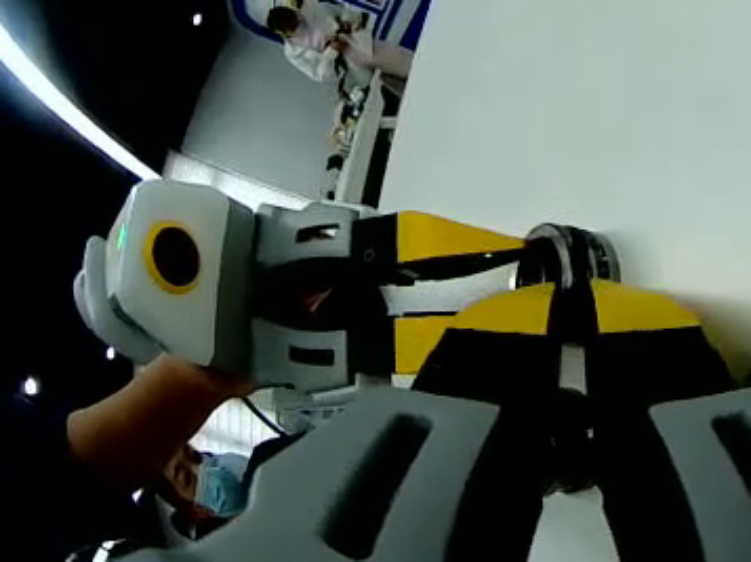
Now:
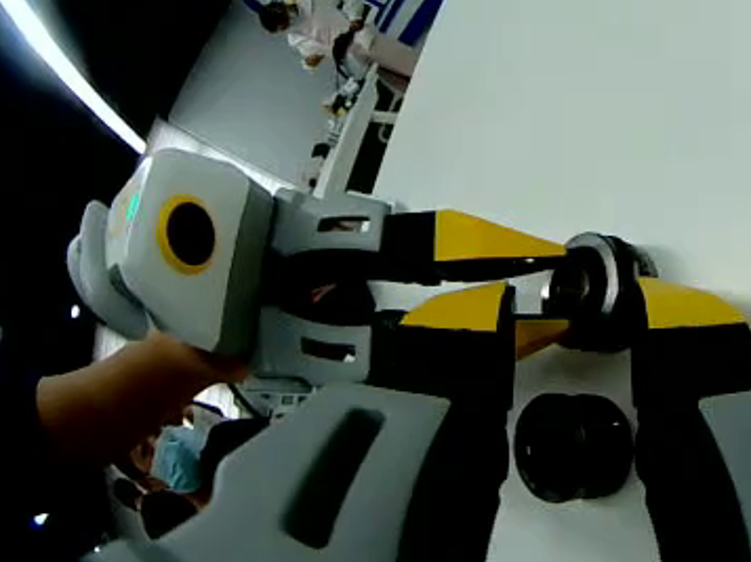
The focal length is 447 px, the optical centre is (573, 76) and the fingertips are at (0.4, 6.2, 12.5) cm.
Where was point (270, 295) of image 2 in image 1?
[260, 308]
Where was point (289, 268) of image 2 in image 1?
[273, 280]
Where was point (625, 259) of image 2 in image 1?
[580, 248]
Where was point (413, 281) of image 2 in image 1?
[385, 284]
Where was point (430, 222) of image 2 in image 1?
[392, 224]
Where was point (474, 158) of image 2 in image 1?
[462, 156]
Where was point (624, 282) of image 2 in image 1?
[577, 273]
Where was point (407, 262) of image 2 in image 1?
[375, 265]
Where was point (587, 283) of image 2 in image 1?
[544, 274]
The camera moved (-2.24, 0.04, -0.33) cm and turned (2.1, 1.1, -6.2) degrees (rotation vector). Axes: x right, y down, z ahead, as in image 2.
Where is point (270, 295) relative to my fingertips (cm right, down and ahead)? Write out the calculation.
Same point in image 1: (260, 308)
Lens distortion: too large to triangulate
Depth ≈ 13.2 cm
Right of the camera ≈ -12.1 cm
Down from the camera ≈ 8.7 cm
From the fingertips = (right, down, depth) - fingertips = (-12.1, 8.7, 13.2) - (0.4, 6.2, 12.5) = (-12.5, 2.5, 0.7) cm
Is that point where the fingertips would close? no
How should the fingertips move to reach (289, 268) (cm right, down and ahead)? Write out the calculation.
Same point in image 1: (273, 280)
Lens distortion: too large to triangulate
Depth ≈ 14.3 cm
Right of the camera ≈ -11.6 cm
Down from the camera ≈ 7.8 cm
From the fingertips = (right, down, depth) - fingertips = (-11.6, 7.8, 14.3) - (0.4, 6.2, 12.5) = (-12.0, 1.6, 1.8) cm
Is that point where the fingertips would close? no
